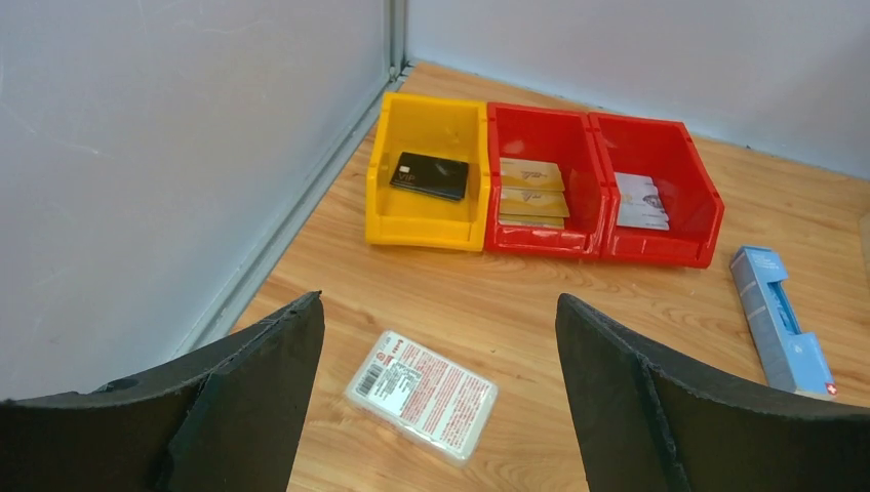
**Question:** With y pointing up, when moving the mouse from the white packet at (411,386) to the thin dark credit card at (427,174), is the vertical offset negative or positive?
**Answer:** positive

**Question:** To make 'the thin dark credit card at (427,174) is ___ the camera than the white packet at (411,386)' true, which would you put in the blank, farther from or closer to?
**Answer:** farther from

